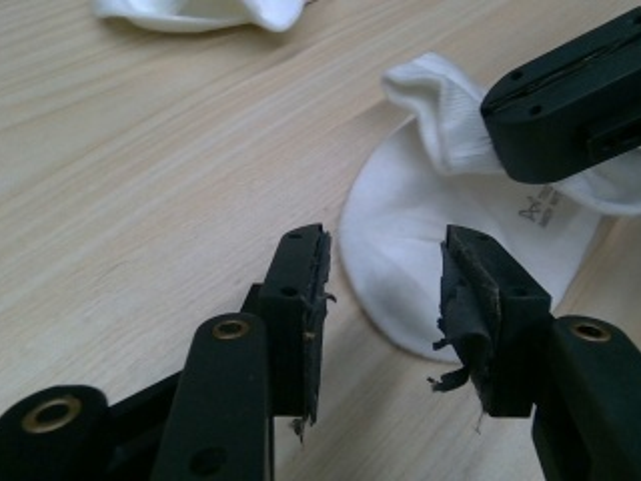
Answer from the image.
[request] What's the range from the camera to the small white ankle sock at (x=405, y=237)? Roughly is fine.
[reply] around 143 mm
